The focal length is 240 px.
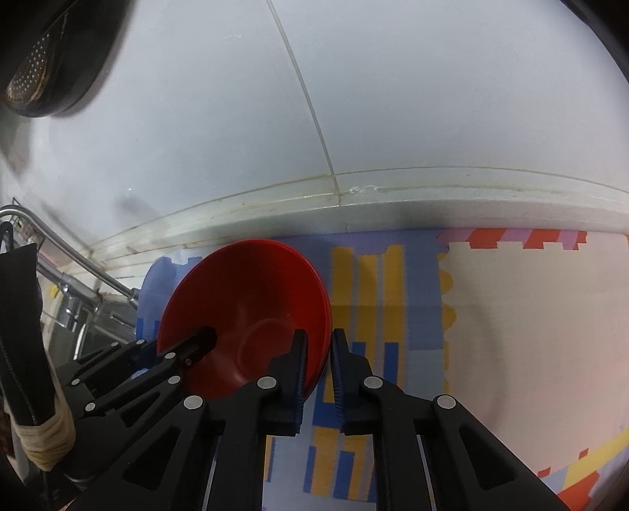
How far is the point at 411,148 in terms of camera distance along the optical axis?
0.14 m

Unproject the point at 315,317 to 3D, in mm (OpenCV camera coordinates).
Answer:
(-1, 27, 137)

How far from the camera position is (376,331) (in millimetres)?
164

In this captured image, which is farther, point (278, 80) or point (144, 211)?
point (144, 211)

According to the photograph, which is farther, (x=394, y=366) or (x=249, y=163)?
(x=249, y=163)

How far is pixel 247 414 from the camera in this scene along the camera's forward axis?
0.06 meters

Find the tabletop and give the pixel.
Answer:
[531, 334]

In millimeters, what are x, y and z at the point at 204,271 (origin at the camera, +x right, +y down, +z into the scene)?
(-82, 1, 161)

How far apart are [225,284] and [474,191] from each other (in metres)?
0.20

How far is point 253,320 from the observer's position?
0.18 meters

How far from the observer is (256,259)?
16.0 cm

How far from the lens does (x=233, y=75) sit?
105mm

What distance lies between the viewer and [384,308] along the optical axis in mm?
170

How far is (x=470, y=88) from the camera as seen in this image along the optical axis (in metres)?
0.09

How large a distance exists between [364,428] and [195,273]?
0.15 m

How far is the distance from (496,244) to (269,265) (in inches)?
7.00

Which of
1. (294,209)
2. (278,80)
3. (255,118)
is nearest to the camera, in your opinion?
(278,80)

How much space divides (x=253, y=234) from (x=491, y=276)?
21.0cm
